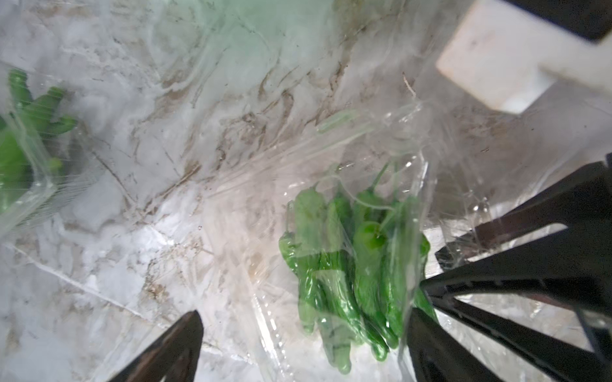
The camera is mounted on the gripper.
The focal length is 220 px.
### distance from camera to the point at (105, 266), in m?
0.226 metres.

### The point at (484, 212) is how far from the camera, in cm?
15.8 centimetres.

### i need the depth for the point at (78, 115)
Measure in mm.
210 millimetres.

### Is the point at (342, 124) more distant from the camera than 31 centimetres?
No.

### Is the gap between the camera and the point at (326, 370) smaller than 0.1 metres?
No.

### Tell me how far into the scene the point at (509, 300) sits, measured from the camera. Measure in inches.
6.3 inches.

